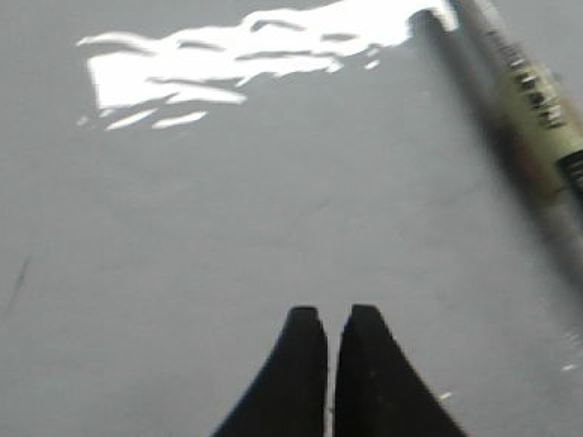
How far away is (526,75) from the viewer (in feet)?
0.744

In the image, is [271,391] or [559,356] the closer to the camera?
[271,391]

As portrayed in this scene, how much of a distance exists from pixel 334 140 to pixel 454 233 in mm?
47

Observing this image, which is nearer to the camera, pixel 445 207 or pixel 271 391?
pixel 271 391

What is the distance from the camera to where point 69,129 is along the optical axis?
0.714 ft

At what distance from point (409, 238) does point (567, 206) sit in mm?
49

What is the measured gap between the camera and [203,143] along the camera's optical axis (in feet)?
0.734

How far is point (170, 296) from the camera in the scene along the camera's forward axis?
0.685 ft

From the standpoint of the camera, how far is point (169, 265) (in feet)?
0.691

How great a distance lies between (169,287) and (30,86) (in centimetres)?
7.2

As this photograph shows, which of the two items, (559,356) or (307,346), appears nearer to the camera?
(307,346)

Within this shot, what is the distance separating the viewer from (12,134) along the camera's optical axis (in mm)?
216

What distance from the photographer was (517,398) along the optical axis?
0.708 ft

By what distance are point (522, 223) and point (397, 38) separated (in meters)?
0.075

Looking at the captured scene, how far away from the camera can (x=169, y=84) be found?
0.228 m

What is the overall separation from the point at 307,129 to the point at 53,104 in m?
0.076

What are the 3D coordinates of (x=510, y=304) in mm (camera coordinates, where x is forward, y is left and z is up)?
(225, -66, -26)

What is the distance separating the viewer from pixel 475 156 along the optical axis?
0.238 m

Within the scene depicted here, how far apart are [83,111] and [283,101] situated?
0.060 meters

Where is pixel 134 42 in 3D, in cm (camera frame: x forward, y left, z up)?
(23.0, 4.9, 5.5)

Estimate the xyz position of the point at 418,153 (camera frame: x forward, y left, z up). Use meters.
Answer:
(0.235, -0.041, 0.021)
